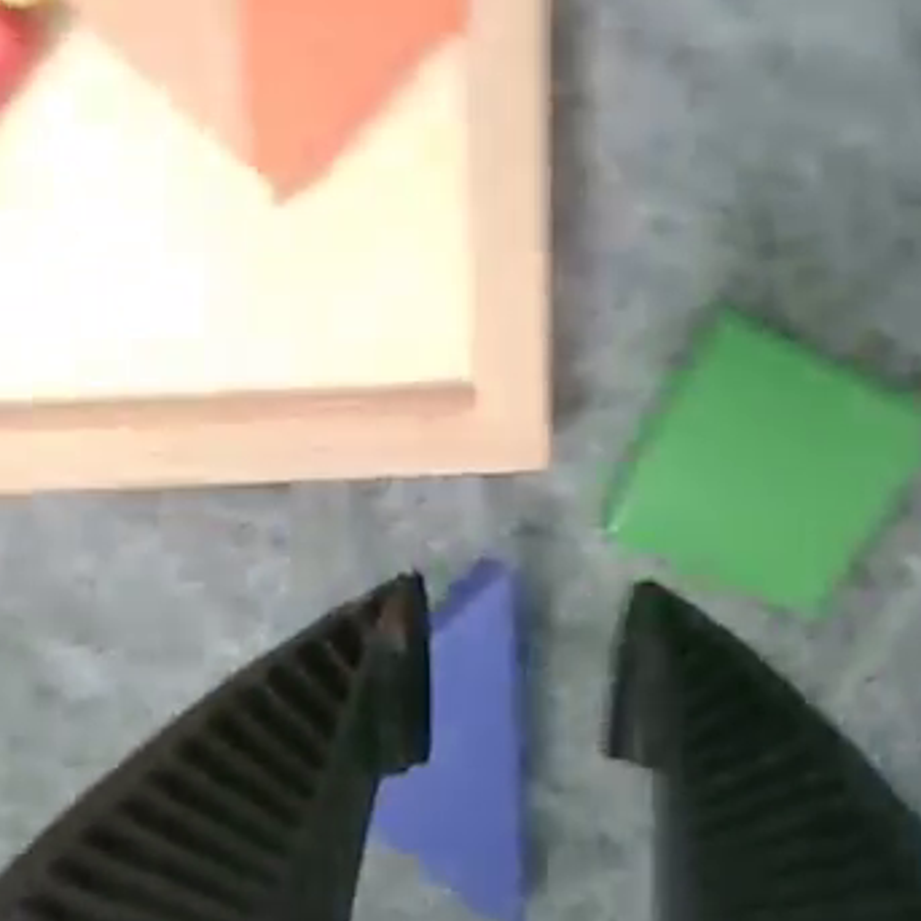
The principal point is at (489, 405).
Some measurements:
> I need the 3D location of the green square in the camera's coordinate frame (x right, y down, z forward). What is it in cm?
(3.7, 0.6, 16.5)
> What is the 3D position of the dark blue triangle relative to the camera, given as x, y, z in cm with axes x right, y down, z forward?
(-0.4, 4.6, 18.1)
